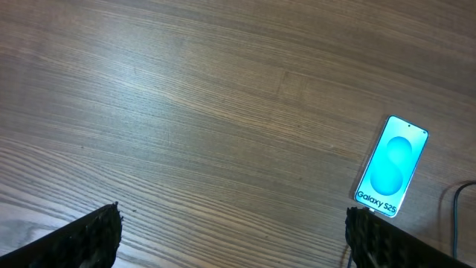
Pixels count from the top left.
How far must the jaws travel forward to reach the level of the phone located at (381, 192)? No need to be exact.
Around 9 in forward.
Tell me the sideways offset of the phone relative to the end effector. No need to be exact.
Just about 9 in to the right.
